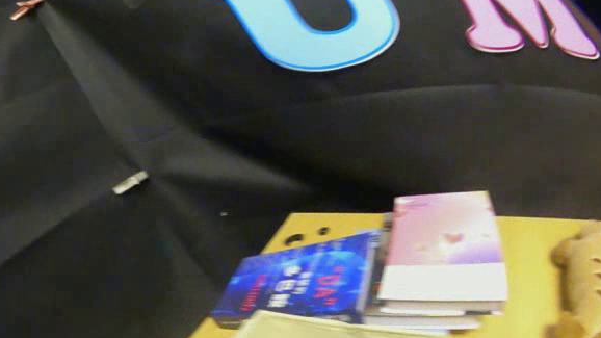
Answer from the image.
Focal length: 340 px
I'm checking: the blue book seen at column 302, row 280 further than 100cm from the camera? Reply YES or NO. NO
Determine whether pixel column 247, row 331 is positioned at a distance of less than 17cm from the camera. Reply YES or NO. NO
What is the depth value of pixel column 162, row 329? 76.6cm
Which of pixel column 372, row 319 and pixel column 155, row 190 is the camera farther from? pixel column 155, row 190
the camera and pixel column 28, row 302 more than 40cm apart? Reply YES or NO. YES
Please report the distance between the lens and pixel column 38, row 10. 76.9cm
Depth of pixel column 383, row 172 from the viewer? 72.5cm
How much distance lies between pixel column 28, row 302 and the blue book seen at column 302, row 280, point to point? 62.6cm
